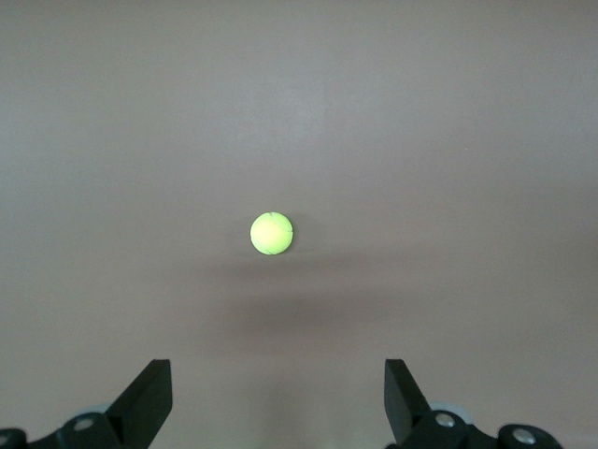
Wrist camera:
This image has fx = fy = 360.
In the wrist-mounted camera's picture, how far above or below the tool's aim does the tennis ball appear? I need it in cm.
up: 2.1 centimetres
Test item: indicate whether the tennis ball is located left or right of the gripper.
left
If the end effector travels 20 centimetres straight along where it's pointed, does it stop short of the tennis ball? (Y/N)
Y
